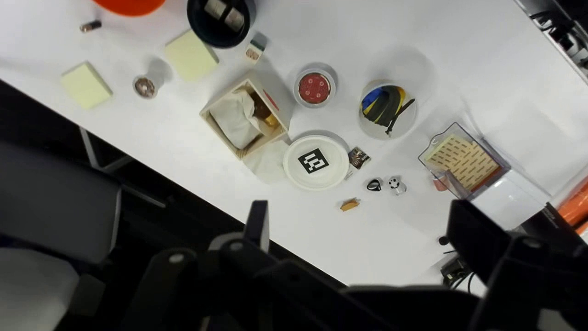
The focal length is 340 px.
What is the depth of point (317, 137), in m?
0.750
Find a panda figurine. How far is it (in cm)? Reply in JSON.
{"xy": [397, 185], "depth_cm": 81.4}
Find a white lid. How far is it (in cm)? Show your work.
Position in the image: (315, 156)
Edges: (283, 162), (348, 162)
Size in the image = 348 - 283 = 65 px
Real size ≈ 15.2 cm
Depth = focal length · real size / size in the image = 340 · 15.2 / 65 = 79.5 cm
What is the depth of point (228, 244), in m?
0.115
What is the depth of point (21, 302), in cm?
102.0
